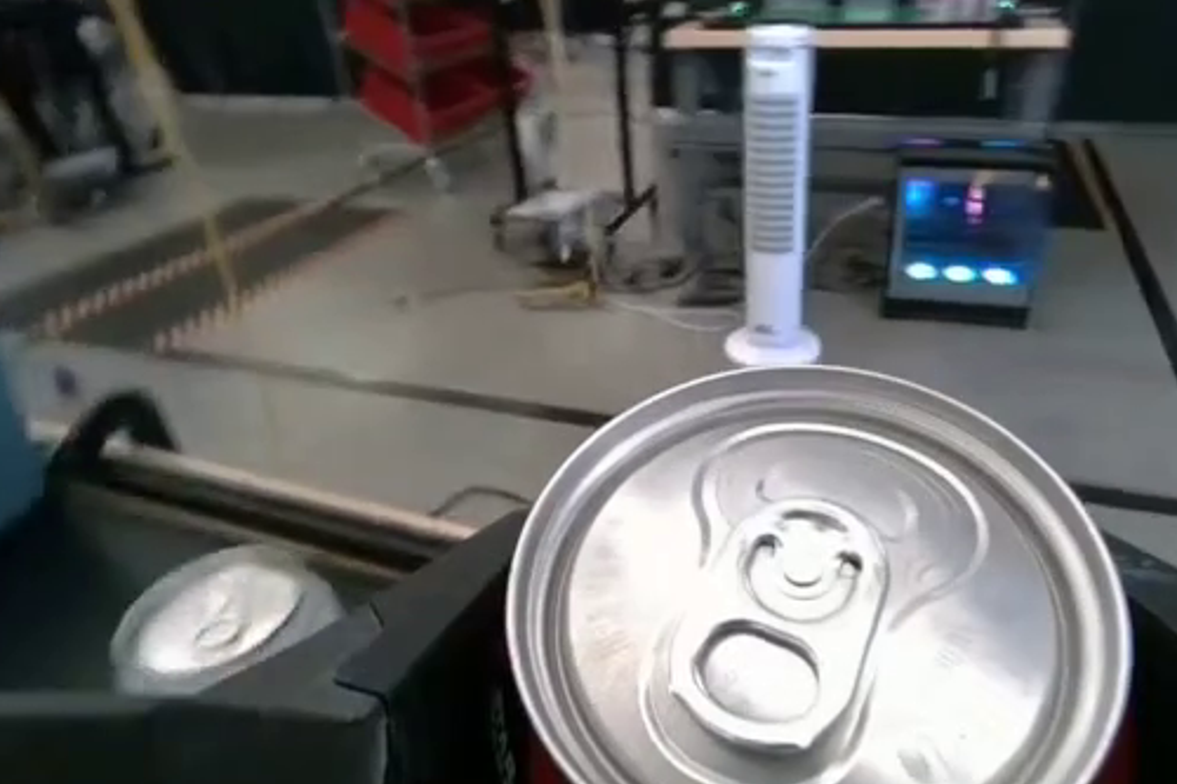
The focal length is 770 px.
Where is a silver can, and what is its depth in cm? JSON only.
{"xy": [820, 632], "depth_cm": 7.4}
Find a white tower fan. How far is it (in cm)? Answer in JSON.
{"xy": [773, 340], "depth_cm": 234.3}
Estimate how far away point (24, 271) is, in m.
3.244
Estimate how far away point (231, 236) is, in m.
3.498
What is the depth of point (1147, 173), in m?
3.721
